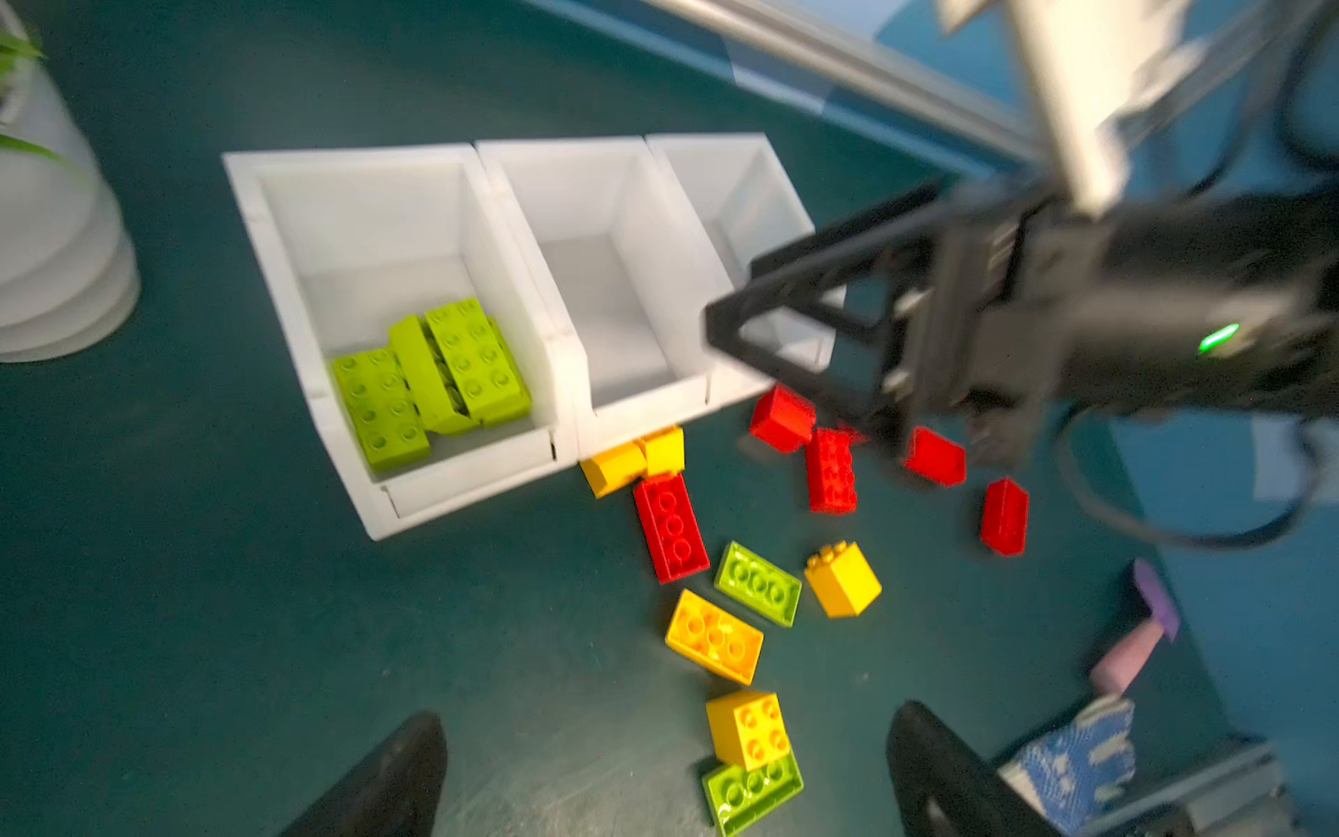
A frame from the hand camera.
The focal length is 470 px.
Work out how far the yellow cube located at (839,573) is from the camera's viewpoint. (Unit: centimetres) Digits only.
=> 34.5
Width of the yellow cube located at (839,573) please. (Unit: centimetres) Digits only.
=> 4.4
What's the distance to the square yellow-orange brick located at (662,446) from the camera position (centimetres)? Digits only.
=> 32.5
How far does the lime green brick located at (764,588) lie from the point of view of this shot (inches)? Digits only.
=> 13.3
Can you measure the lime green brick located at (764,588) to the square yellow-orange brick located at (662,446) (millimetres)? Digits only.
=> 121
